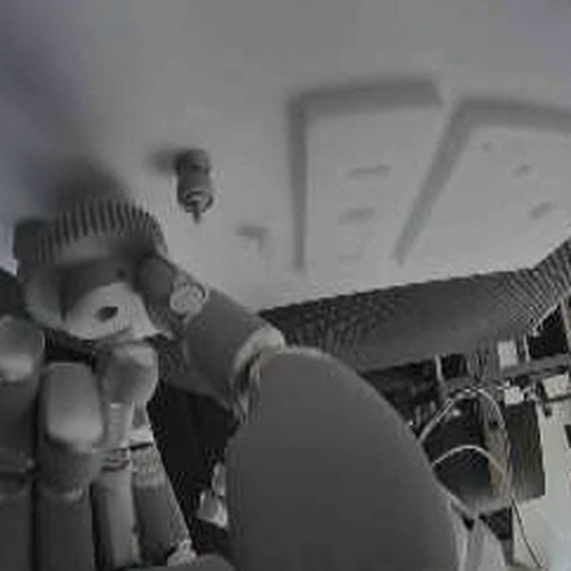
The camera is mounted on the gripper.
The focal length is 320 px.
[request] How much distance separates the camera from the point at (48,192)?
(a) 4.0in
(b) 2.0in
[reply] a
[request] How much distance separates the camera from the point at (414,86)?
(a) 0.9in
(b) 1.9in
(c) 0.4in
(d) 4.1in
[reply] d
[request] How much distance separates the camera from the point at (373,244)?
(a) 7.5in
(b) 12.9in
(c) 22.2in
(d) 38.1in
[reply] a
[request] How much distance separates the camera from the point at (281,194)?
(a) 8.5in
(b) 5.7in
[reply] b
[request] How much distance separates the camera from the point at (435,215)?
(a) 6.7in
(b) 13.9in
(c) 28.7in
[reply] a
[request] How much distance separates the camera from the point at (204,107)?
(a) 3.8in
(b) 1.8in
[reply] a
